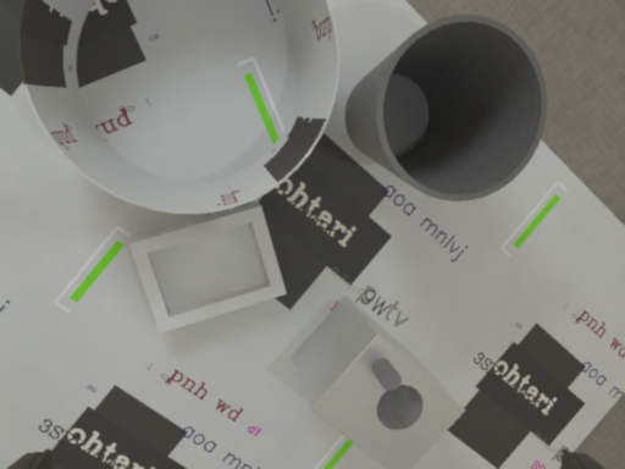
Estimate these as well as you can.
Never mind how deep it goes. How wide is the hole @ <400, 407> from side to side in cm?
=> 2.7
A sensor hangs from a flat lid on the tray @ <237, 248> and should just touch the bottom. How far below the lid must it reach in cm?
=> 1.0
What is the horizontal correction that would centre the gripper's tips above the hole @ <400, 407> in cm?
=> 12.0
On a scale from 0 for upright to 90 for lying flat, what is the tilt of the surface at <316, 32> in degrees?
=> 6
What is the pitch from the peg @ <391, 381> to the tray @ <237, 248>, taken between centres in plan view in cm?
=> 10.1
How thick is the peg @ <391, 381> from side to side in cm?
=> 1.1
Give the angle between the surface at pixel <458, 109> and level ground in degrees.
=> 83
